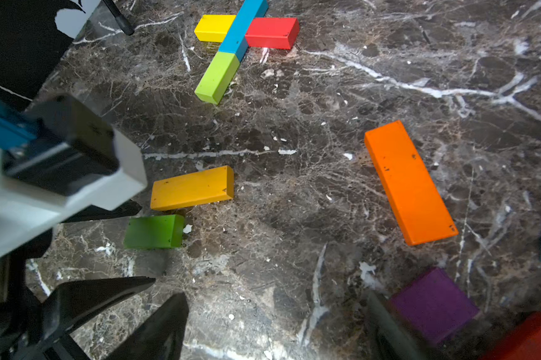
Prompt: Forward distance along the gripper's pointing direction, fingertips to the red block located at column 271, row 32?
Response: The approach depth from the fingertips to the red block located at column 271, row 32 is about 23 centimeters.

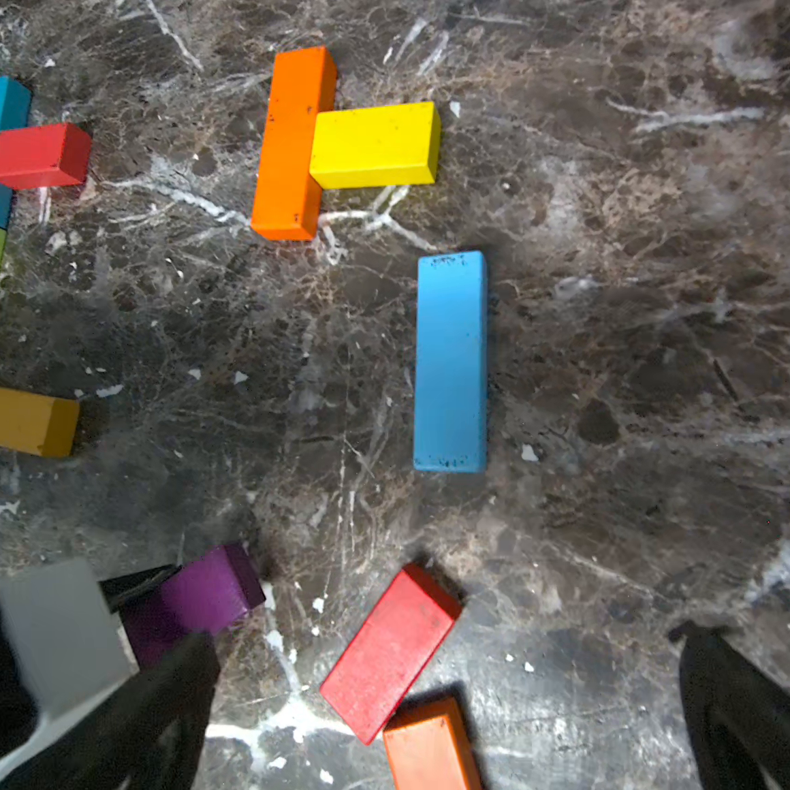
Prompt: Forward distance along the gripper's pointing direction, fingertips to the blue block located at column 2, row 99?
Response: The approach depth from the fingertips to the blue block located at column 2, row 99 is about 27 centimeters.

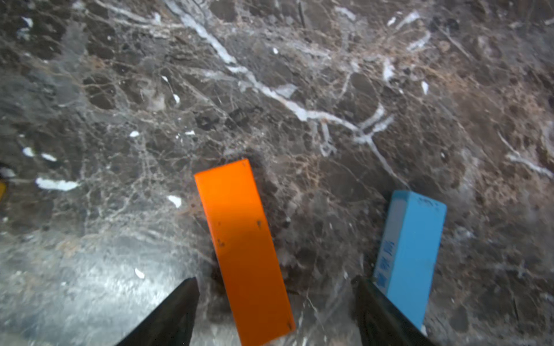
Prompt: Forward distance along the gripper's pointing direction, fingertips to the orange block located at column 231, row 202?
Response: The approach depth from the fingertips to the orange block located at column 231, row 202 is about 2 centimeters.

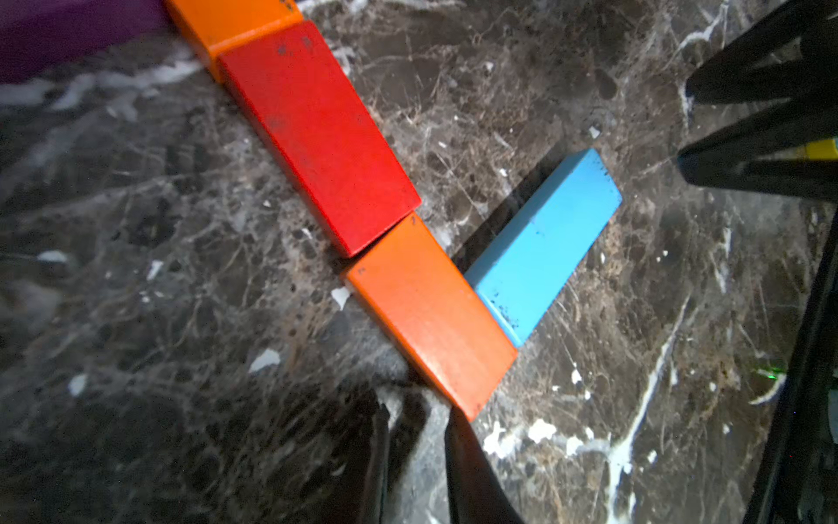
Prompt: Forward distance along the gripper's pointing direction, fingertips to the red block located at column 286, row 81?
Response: The approach depth from the fingertips to the red block located at column 286, row 81 is about 3 centimeters.

